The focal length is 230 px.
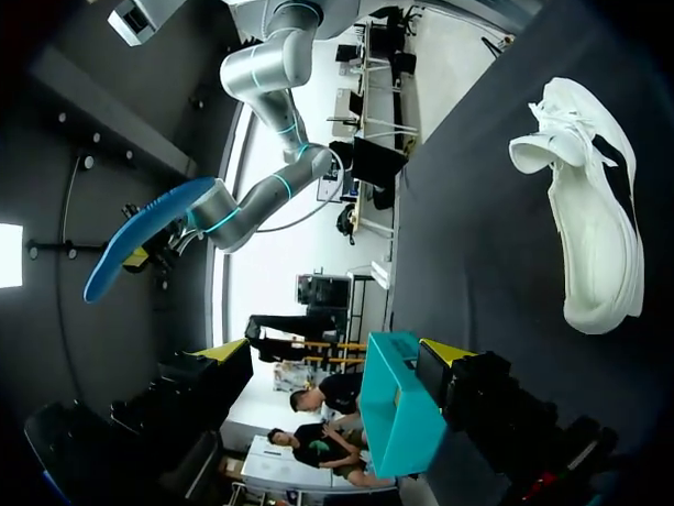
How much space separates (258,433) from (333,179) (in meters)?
3.890

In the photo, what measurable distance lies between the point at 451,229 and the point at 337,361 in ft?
8.314

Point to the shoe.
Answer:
(585, 221)

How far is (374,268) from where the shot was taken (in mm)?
2998

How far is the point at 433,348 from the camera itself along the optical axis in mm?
86

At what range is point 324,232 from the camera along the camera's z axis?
10.567 ft

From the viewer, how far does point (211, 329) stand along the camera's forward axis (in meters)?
2.682

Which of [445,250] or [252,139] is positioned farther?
[252,139]

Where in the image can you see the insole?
(132, 234)

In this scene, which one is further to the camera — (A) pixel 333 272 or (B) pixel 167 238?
(A) pixel 333 272

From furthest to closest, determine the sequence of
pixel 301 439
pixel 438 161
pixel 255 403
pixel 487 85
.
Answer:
pixel 255 403 → pixel 301 439 → pixel 438 161 → pixel 487 85

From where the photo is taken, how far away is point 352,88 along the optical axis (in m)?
3.259

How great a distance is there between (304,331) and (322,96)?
11.697ft

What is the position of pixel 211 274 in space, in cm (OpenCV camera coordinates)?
(-164.8, 27.9, 273.5)

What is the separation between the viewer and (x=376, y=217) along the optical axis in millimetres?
3038

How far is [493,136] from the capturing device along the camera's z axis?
13.26 inches

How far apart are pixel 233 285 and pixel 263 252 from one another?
686 mm

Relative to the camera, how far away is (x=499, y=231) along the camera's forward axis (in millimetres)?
339

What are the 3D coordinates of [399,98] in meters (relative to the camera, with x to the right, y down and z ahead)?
(1.124, -2.767, 3.384)
